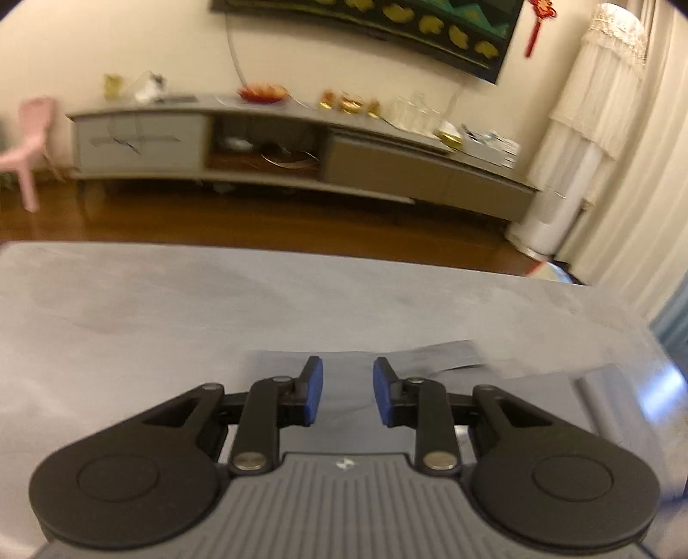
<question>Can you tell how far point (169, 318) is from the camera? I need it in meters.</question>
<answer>~0.226 meters.</answer>
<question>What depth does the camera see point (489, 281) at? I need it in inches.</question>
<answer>~15.8 inches.</answer>
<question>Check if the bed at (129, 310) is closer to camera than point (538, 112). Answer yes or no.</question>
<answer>Yes.</answer>
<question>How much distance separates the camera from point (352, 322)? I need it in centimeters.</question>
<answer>~27.9 centimeters.</answer>
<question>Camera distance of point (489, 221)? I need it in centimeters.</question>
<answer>~187.9 centimeters.</answer>
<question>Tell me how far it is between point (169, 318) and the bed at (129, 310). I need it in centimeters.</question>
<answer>~3.8 centimeters.</answer>
